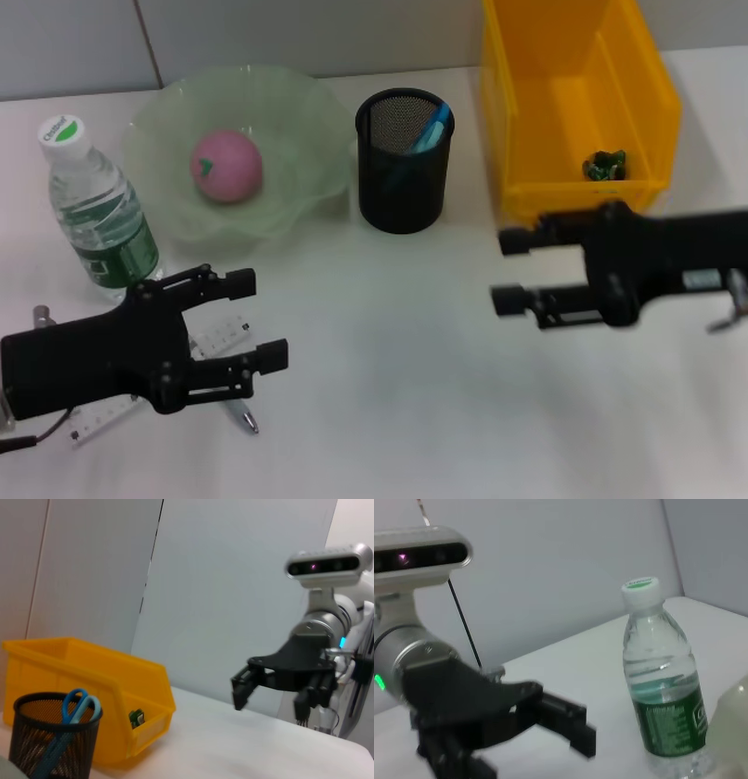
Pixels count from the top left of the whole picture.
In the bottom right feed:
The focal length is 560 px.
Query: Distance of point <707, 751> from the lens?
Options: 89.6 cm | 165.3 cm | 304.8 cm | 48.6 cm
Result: 48.6 cm
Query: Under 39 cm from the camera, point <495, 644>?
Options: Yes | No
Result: No
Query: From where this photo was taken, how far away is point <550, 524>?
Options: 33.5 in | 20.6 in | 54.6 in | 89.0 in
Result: 33.5 in
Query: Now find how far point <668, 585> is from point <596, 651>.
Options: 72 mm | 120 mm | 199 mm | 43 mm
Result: 199 mm
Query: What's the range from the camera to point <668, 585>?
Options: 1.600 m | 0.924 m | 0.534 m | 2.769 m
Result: 0.924 m
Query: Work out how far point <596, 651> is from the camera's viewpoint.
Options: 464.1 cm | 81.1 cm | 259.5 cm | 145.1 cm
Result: 81.1 cm
